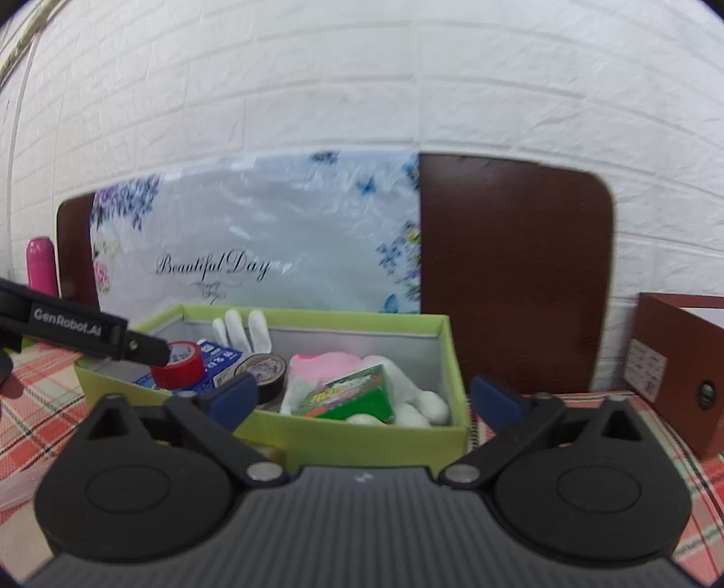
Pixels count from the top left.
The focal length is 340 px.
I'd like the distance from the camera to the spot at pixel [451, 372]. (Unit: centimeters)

19.7 centimeters

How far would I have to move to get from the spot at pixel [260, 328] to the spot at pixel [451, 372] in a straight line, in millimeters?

180 millimeters

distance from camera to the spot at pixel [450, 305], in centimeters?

32.5 centimeters

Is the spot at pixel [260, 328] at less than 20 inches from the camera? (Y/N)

Y

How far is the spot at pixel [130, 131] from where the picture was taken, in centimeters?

37.5 centimeters

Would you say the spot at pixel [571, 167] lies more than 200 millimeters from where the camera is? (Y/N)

Y

